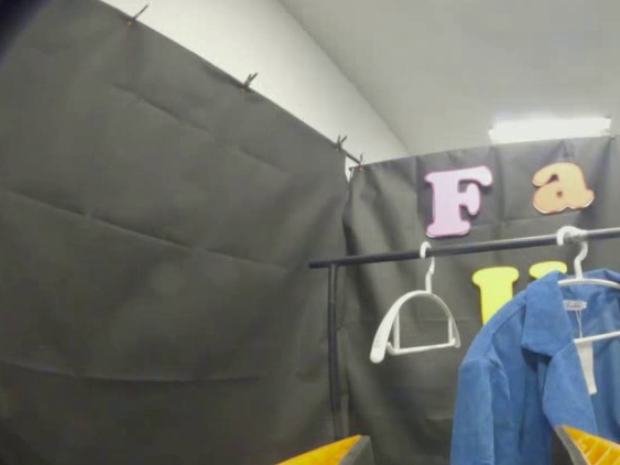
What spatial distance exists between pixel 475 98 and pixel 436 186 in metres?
1.907

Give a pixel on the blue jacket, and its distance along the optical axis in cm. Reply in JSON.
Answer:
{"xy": [534, 421], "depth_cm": 35.7}

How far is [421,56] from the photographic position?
2442mm

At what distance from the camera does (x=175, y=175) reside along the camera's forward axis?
107.3 cm

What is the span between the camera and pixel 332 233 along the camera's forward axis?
1609 millimetres

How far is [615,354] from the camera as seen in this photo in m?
0.387

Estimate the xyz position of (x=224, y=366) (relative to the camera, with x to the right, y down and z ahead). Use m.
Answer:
(-0.303, 0.443, 1.012)

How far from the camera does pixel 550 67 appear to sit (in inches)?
81.47

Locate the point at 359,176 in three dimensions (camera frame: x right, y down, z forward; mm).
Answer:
(248, -329, 1820)

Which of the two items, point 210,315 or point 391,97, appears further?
point 391,97

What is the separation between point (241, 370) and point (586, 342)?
975 millimetres

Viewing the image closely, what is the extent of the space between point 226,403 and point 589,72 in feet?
10.818

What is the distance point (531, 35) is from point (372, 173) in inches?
70.65

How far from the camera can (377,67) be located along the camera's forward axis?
2710mm

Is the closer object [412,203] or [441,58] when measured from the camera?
[412,203]

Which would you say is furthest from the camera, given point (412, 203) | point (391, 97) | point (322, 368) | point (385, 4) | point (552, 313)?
point (391, 97)

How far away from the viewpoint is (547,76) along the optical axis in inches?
85.47

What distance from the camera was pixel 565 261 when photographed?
1.045 m
